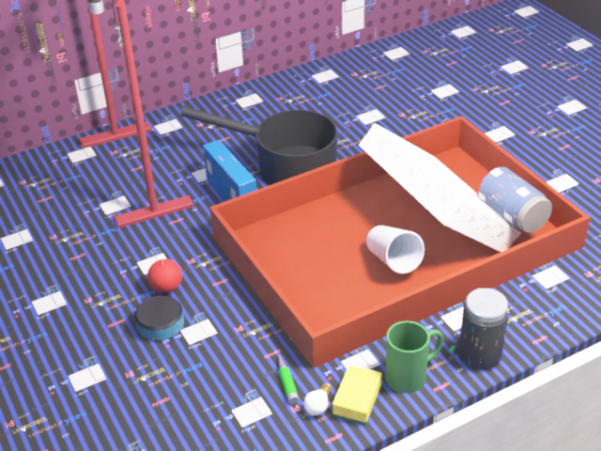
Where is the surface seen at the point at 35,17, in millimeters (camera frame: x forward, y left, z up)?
(1983, 547, 429)

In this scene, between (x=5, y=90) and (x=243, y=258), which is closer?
(x=243, y=258)

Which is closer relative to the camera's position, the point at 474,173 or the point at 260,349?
the point at 260,349

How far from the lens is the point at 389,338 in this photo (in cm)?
157.1

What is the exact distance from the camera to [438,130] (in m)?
2.047

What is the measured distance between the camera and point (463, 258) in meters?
1.832

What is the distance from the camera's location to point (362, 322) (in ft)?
5.352

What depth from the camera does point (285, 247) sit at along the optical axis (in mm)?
1871

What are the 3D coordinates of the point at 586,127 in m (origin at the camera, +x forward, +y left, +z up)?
(2.158, -0.641, 0.220)

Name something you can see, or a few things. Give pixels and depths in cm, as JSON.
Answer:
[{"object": "can", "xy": [159, 318], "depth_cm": 168.9}, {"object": "sponge", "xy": [357, 395], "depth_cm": 154.6}]

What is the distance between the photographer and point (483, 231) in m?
1.762

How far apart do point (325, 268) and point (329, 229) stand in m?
0.113

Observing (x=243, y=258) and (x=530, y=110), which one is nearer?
(x=243, y=258)

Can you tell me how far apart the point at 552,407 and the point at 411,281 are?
397 millimetres

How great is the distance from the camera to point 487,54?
7.918ft

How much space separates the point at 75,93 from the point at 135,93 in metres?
0.412

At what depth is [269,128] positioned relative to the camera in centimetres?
206.7

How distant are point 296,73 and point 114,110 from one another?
481 millimetres
